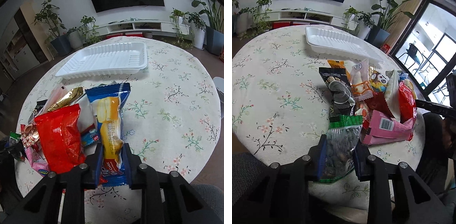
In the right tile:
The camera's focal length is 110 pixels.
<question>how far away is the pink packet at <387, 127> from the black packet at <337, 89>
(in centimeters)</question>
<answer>8.6</answer>
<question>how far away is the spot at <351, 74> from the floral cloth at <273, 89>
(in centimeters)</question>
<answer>14.6</answer>
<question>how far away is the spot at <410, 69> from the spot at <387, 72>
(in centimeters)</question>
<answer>272.5</answer>
